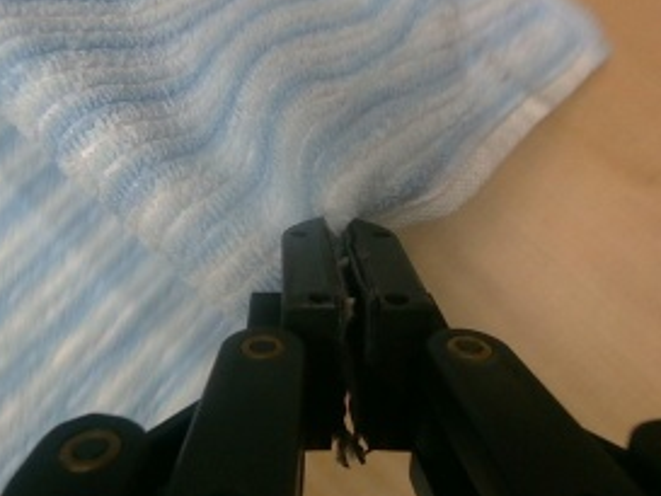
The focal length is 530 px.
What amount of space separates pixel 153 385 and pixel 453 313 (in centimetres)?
10.0

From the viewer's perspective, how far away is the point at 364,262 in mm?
92

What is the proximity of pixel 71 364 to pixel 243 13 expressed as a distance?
0.12m

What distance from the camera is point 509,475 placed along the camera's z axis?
5.2 cm

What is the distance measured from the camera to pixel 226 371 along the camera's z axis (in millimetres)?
67

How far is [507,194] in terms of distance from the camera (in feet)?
0.60

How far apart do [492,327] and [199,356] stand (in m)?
0.10

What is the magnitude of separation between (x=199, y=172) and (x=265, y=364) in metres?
0.09

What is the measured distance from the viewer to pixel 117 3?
0.508 feet

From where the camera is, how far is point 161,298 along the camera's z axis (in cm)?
16.5

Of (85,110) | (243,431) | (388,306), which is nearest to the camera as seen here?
(243,431)

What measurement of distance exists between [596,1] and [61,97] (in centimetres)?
18.0

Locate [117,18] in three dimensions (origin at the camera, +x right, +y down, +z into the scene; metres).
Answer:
(-0.065, -0.070, 0.154)

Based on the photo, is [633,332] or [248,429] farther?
[633,332]

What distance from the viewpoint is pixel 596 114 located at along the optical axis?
0.19 meters

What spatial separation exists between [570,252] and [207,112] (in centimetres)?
12.7

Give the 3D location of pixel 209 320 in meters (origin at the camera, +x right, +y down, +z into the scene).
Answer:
(-0.039, 0.023, 0.166)

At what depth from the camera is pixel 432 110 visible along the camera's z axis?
0.17m

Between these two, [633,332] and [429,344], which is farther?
[633,332]

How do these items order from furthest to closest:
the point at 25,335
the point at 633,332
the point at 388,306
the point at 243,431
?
1. the point at 633,332
2. the point at 25,335
3. the point at 388,306
4. the point at 243,431

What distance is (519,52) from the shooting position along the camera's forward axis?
0.586 ft

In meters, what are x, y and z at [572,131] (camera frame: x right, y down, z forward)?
(0.082, -0.040, 0.186)

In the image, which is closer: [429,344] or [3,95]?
[429,344]
